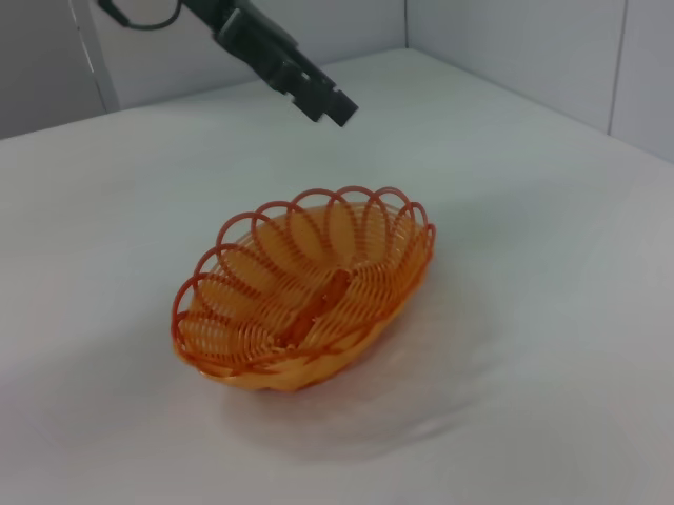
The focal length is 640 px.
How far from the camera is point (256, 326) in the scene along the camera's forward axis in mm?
389

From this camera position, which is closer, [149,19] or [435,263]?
[435,263]

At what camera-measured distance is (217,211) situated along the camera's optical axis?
545 mm

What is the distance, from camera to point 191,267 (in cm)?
47.3

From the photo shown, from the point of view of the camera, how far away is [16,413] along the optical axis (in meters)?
0.362

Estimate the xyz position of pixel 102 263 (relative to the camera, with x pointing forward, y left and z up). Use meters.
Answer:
(0.493, 0.185, -0.007)

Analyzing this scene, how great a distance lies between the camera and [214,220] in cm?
53.2

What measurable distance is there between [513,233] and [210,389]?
9.56 inches

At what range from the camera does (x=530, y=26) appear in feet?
2.128

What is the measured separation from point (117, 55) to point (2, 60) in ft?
0.449

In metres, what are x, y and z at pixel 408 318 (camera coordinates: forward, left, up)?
(0.394, -0.040, -0.040)

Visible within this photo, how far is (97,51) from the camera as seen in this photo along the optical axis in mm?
778

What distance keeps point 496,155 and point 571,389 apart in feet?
0.973

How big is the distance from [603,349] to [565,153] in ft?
0.860

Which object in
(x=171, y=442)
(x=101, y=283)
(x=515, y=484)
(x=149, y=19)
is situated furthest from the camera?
(x=149, y=19)

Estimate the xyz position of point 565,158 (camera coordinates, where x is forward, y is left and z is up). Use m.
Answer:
(0.560, -0.193, 0.083)

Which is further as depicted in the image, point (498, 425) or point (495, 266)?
point (495, 266)

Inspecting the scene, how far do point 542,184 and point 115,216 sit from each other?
0.363m

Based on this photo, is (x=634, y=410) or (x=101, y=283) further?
(x=101, y=283)

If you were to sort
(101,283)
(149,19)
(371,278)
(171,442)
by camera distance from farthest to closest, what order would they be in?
(149,19)
(101,283)
(371,278)
(171,442)

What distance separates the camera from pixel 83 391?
1.220ft

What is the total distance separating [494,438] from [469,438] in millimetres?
12

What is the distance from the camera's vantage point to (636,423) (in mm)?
308
